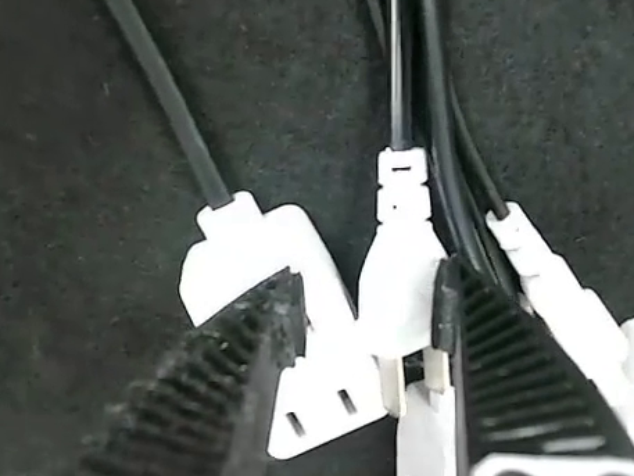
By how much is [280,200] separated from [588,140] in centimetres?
6.7

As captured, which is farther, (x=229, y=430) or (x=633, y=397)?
(x=633, y=397)

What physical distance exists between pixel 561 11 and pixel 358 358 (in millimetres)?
82

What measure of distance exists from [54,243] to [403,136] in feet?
0.25

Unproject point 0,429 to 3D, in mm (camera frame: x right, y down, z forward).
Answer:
(-75, 46, 160)

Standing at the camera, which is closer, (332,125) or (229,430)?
(229,430)

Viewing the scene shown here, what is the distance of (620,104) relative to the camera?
125 mm

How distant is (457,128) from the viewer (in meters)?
0.12

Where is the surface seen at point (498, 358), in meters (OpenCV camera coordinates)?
(0.029, 0.019, 0.098)

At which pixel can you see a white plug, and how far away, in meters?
(398, 269), 0.124 meters

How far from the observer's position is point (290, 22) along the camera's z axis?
0.12 m

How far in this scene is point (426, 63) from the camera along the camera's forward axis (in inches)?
4.62

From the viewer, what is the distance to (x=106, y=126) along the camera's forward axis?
0.13 metres

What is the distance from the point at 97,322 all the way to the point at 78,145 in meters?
0.04

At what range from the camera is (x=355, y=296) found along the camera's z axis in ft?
0.48

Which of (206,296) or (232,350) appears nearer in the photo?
(232,350)

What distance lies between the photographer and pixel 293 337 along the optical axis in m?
0.12

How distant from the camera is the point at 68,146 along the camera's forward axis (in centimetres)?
12.8
